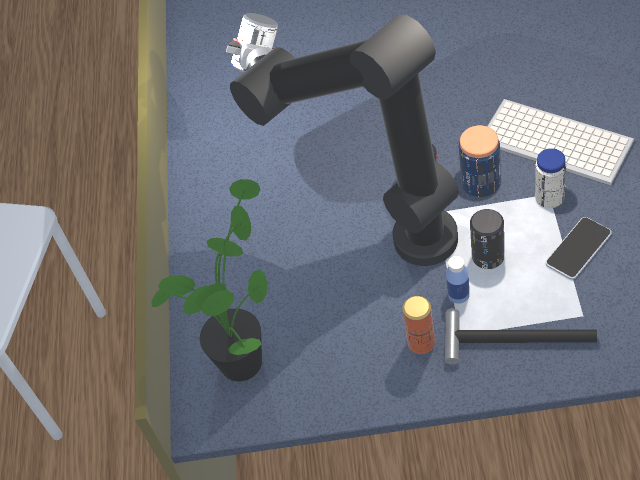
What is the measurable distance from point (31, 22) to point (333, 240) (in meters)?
2.033

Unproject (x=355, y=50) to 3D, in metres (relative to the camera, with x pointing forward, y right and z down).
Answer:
(1.957, 0.060, -0.322)

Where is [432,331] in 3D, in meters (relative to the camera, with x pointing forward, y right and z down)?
(2.193, 0.214, 0.174)

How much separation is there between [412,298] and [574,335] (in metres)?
0.319

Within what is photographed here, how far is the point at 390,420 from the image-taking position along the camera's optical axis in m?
2.161

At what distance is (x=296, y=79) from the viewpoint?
81.64 inches

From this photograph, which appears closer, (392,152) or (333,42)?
(392,152)

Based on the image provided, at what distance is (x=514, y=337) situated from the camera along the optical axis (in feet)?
7.223

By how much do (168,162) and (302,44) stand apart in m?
0.452

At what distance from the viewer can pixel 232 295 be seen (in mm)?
1983

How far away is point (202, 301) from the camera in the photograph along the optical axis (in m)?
2.014

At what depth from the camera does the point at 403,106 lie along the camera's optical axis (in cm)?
203.1

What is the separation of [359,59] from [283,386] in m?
0.665

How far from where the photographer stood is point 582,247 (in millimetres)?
2316

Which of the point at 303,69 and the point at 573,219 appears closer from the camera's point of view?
the point at 303,69

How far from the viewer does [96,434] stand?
301.4cm

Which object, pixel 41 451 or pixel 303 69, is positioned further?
pixel 41 451
